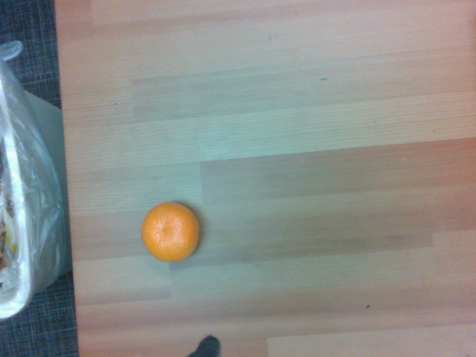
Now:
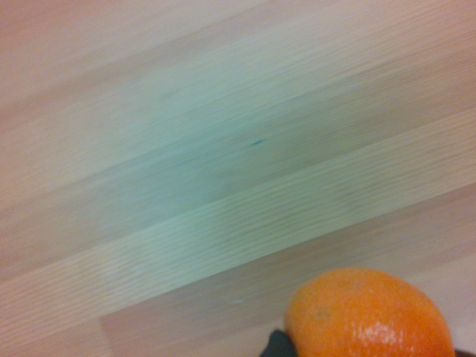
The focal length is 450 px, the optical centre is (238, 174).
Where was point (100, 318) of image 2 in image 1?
[199, 162]
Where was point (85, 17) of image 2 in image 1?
out of view
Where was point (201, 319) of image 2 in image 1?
[261, 181]
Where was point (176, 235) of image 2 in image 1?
[261, 123]
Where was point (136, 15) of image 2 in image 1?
out of view
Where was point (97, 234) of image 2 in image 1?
[213, 109]
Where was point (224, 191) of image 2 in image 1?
[299, 103]
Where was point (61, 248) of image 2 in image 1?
[188, 111]
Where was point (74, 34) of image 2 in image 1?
out of view
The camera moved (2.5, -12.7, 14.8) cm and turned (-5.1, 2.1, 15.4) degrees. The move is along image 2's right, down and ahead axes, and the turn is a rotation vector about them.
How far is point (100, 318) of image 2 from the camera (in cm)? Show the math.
Match in image 1: (199, 162)
Lens distortion: small
Without the rotation = (199, 162) rotated by (5.1, -2.1, -15.4) degrees = (175, 135)
Shift in y = 135 - 318 = -183 px
Pixels from centre = 135 - 174 = -39 px
Depth = (focal length * move down - pixels from centre * move ahead) / shift = (450 * (-12.7) - (-39) * 14.8) / (-183) = (-5715 - (-577.2)) / (-183) = -5137.8 / (-183) = 28.1 cm
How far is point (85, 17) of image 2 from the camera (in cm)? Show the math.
Match in image 1: out of view, so can't triangulate
Depth by eye ~ 26.6 cm
